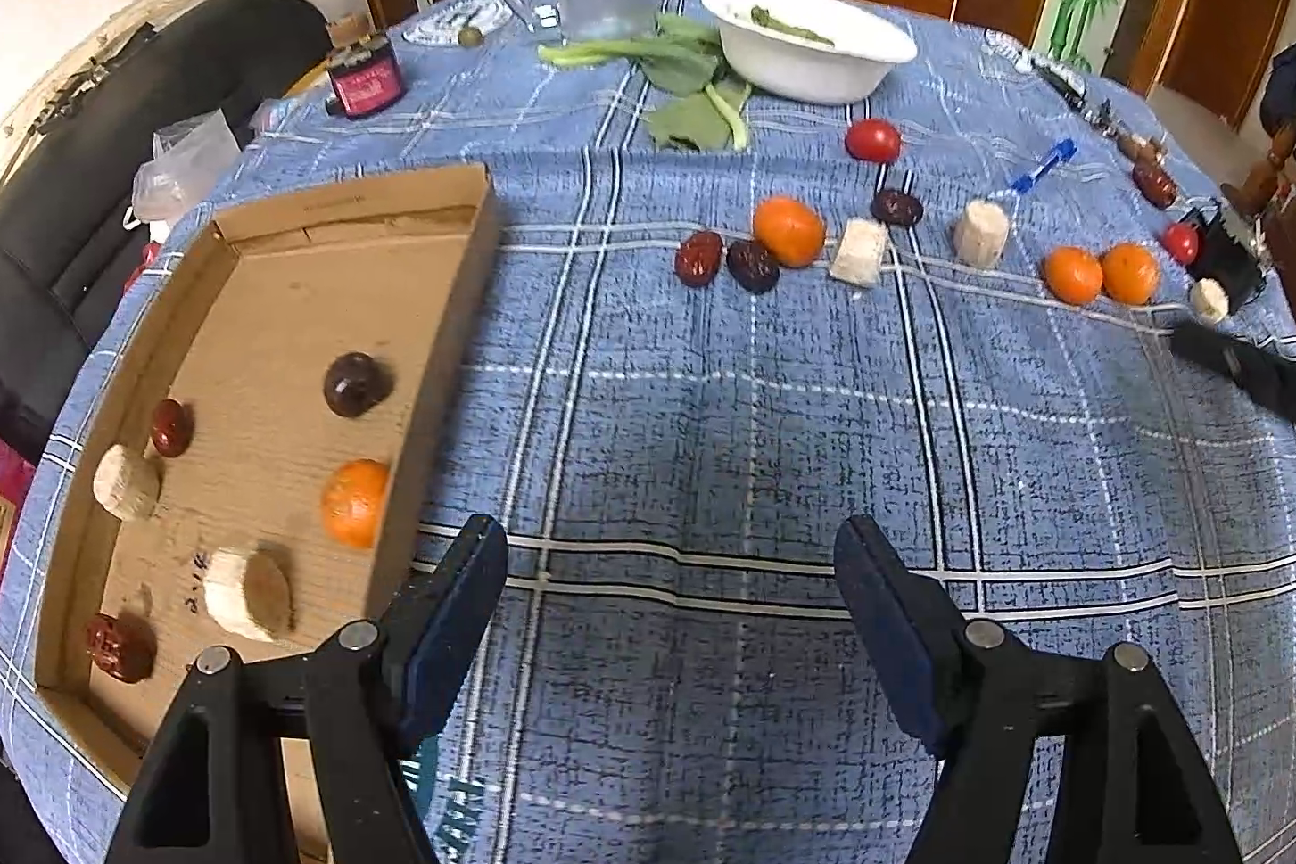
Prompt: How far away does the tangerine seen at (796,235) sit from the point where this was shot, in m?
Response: 0.229 meters

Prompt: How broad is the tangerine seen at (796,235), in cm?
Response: 3.4 centimeters

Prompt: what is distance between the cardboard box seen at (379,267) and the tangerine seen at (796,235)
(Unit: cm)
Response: 20.8 centimeters

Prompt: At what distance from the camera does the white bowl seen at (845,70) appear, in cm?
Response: 29.4 centimeters

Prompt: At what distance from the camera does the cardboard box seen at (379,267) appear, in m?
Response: 0.253 meters

